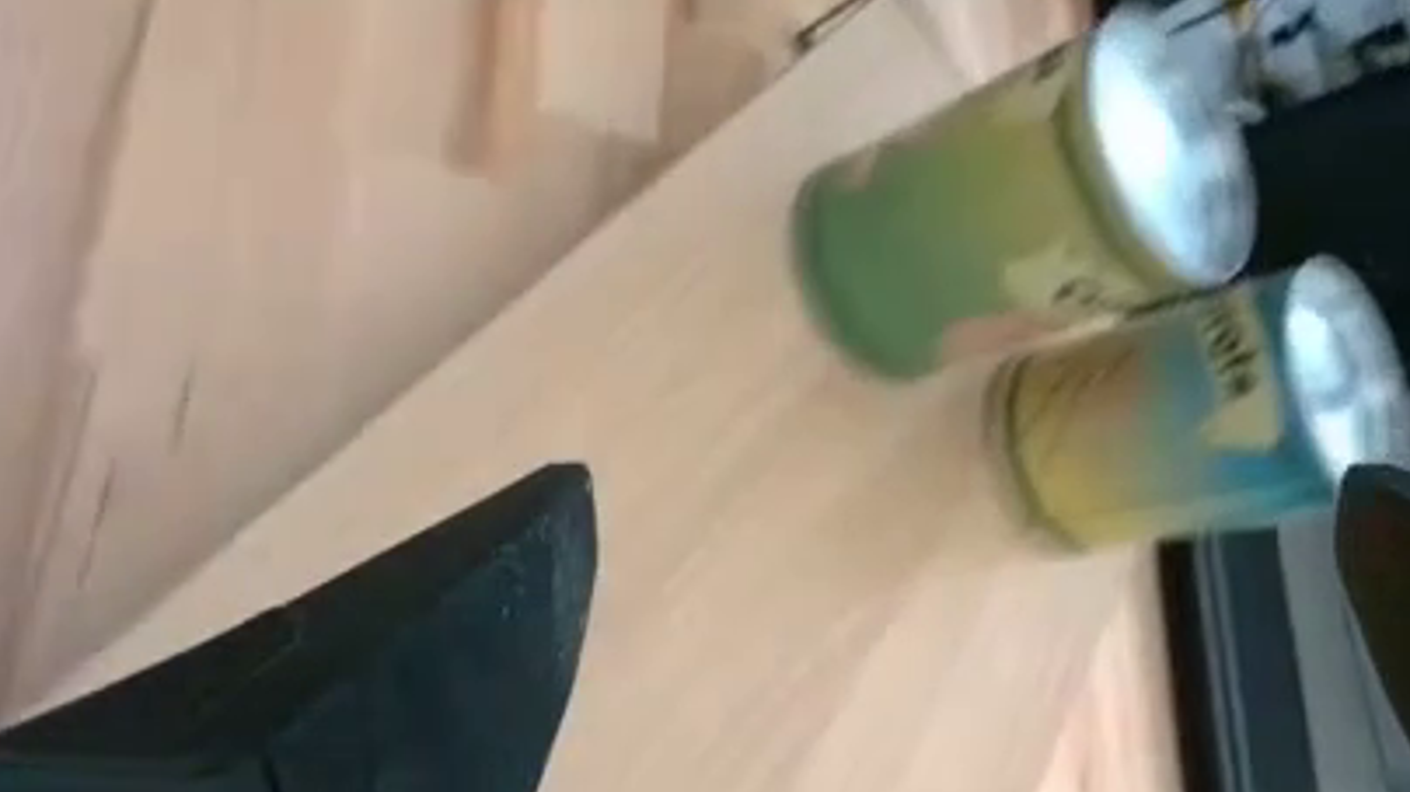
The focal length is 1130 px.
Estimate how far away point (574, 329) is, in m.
0.250
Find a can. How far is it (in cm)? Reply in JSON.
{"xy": [1052, 204], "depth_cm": 24.8}
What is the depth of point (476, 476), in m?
0.224
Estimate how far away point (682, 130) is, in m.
0.349
